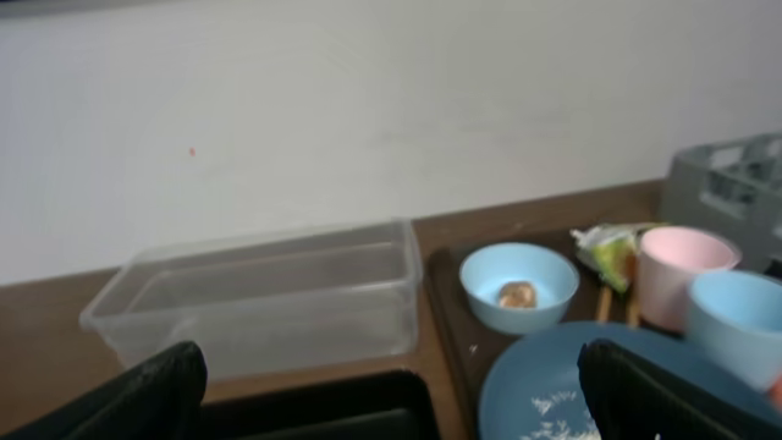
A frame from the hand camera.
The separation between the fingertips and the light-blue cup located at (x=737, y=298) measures 14.8 in.
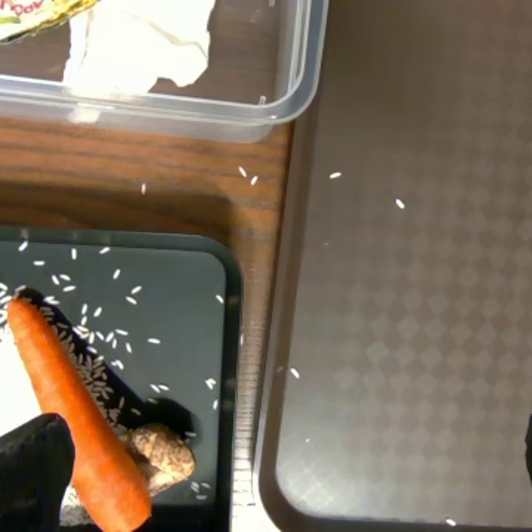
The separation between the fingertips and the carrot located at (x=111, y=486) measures 7.5 in.
